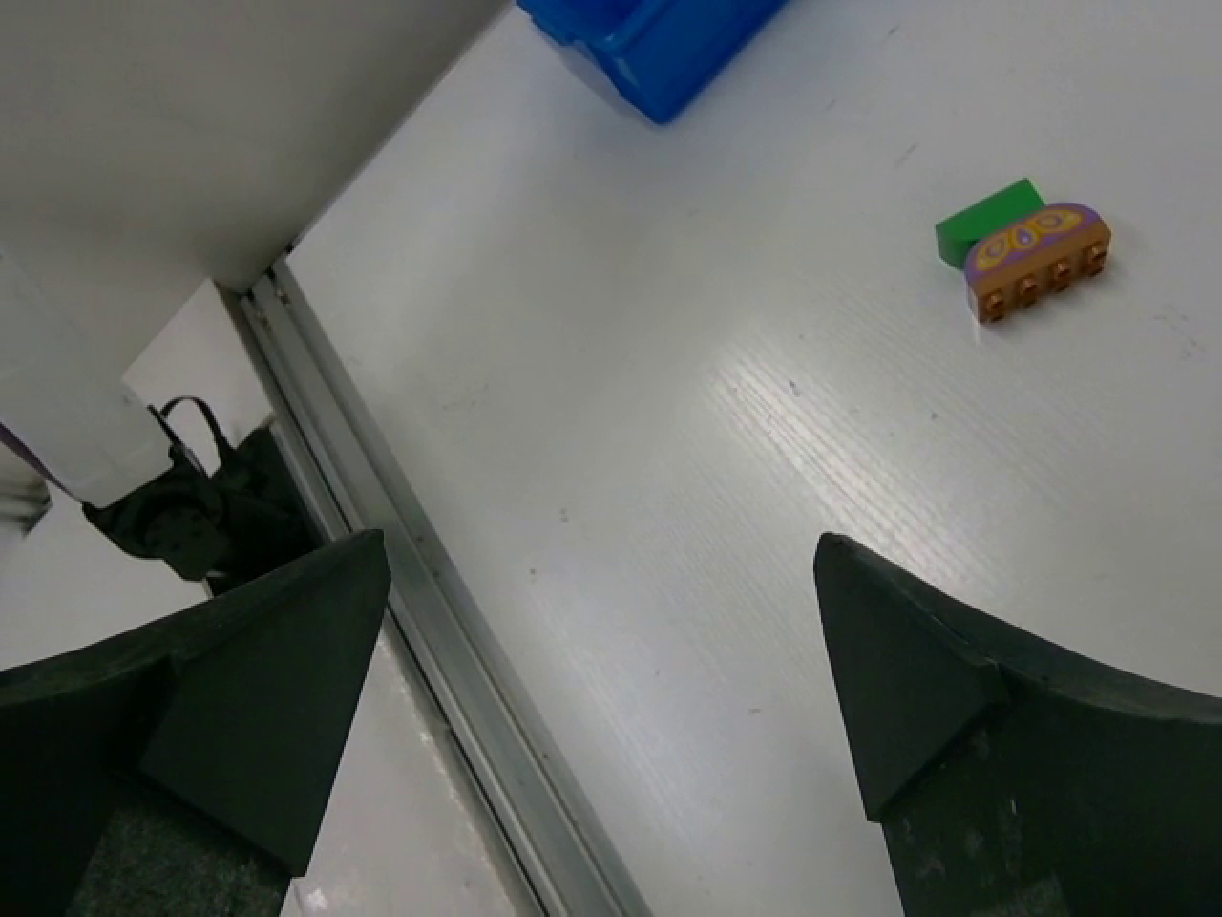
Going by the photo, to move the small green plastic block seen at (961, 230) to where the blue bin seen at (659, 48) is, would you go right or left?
left
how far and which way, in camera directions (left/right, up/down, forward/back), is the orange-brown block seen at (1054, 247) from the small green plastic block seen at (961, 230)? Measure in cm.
3.5 to the right; 1.5 down; 2.3 back
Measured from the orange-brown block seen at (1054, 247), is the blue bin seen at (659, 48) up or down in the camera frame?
up
